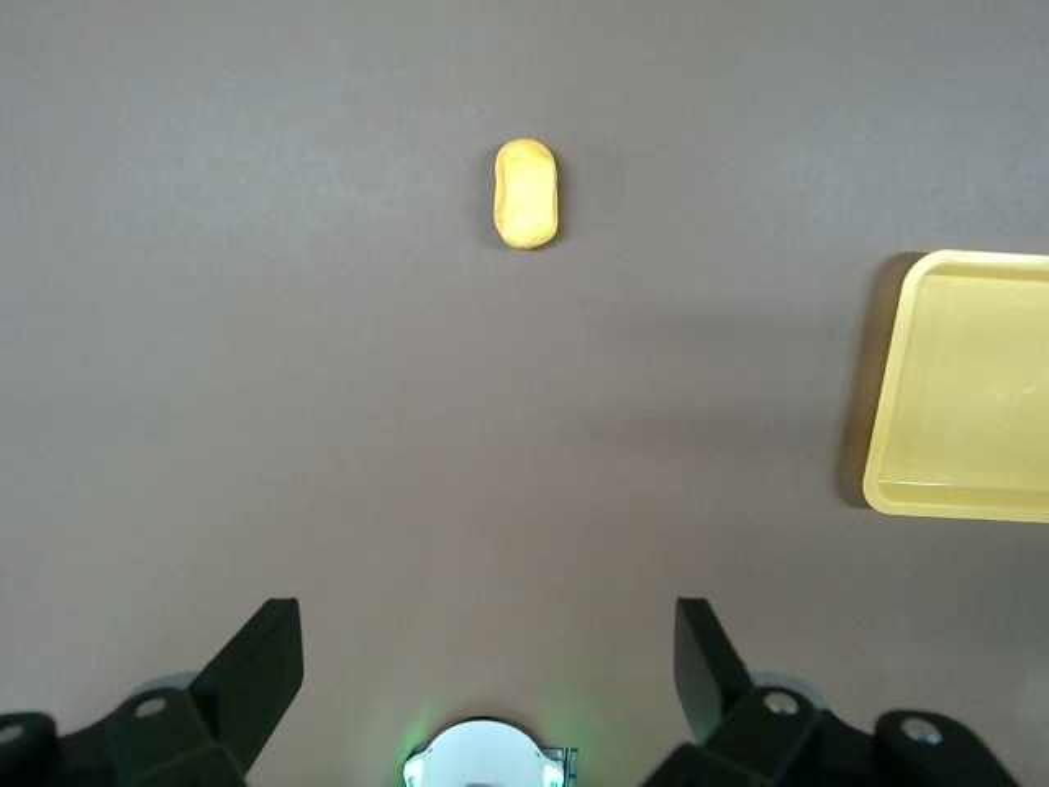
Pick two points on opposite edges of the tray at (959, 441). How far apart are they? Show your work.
Physical size ≈ 26.5 cm
Edges: (956, 251), (956, 517)
Size in pixels = 517 - 251 = 266 px
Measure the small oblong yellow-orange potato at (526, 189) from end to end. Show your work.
Physical size ≈ 9.1 cm
Edges: (526, 138), (526, 248)
Size in pixels = 248 - 138 = 110 px
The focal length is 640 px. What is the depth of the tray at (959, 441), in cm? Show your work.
Depth = focal length · physical size / size in pixels = 640 · 26.5 / 266 = 63.8 cm
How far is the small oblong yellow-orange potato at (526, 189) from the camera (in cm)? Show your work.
Depth = focal length · physical size / size in pixels = 640 · 9.1 / 110 = 52.9 cm
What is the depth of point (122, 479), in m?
0.67
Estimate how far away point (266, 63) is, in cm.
56.3
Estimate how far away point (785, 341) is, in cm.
61.9
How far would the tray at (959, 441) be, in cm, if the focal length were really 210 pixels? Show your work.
Depth = focal length · physical size / size in pixels = 210 · 26.5 / 266 = 20.9 cm
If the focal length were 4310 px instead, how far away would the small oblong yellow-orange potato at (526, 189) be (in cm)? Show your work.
Depth = focal length · physical size / size in pixels = 4310 · 9.1 / 110 = 356.6 cm
